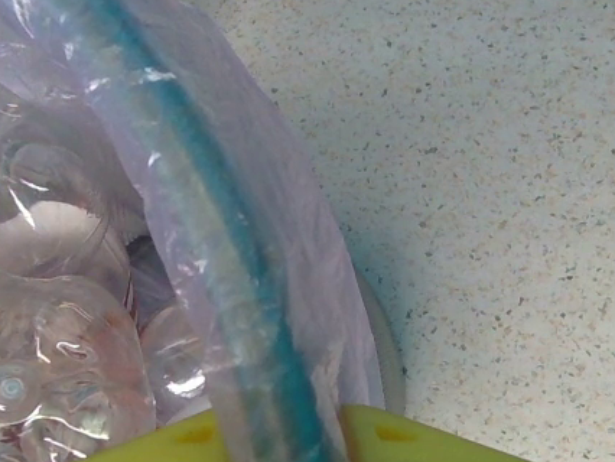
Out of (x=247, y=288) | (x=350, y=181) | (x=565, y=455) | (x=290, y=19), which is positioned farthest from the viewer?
(x=290, y=19)

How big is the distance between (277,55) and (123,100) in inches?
12.57

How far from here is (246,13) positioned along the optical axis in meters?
0.381

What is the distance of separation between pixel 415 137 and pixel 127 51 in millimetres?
287

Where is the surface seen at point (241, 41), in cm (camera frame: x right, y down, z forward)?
(-4.5, -12.8, 37.9)

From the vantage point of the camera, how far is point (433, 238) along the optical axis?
0.329m

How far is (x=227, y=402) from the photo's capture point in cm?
6.8

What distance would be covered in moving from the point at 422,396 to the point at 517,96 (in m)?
0.179

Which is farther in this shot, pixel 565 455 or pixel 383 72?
pixel 383 72

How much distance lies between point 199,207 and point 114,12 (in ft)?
0.090

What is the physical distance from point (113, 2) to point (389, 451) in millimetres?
67

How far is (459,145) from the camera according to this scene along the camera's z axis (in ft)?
1.090

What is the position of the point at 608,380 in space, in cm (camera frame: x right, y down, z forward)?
(15.5, 7.7, 29.7)

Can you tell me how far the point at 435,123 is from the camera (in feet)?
1.108

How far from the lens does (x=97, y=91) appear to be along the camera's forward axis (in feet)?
0.223

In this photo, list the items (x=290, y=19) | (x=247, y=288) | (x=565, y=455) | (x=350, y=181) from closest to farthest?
(x=247, y=288), (x=565, y=455), (x=350, y=181), (x=290, y=19)

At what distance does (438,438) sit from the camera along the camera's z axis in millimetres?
77

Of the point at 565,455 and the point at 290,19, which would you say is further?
the point at 290,19

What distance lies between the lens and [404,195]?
1.104 ft

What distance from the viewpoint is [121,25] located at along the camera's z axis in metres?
0.069

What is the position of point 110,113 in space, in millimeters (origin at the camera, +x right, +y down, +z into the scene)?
(-24, -14, 68)

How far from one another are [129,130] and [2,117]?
10.5cm

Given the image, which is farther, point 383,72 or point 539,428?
point 383,72
